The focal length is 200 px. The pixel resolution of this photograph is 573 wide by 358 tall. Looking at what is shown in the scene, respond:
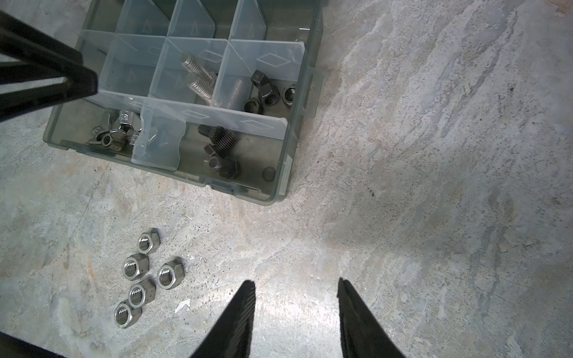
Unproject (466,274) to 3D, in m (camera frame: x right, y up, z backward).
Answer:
(0.144, -0.077, -0.168)

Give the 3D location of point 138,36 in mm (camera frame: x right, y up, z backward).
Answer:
(-165, 139, -214)

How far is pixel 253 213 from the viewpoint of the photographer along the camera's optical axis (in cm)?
21.8

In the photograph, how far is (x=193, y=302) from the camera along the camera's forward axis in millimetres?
218

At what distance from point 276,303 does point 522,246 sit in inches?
8.45

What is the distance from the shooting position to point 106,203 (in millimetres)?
265

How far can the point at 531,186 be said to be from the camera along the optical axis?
0.17 metres

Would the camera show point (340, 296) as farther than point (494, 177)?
No

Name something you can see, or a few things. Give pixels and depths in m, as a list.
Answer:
- case (286,167): 0.181 m

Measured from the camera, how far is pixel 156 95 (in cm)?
20.4

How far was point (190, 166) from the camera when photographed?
243 mm

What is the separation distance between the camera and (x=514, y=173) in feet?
0.56

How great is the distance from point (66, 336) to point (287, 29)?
0.44 metres

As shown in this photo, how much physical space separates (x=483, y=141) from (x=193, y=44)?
0.29 metres

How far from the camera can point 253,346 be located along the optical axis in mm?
198

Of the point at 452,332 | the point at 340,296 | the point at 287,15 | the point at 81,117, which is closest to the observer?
the point at 340,296

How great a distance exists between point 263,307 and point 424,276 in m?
0.15

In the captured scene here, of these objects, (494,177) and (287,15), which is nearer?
(494,177)
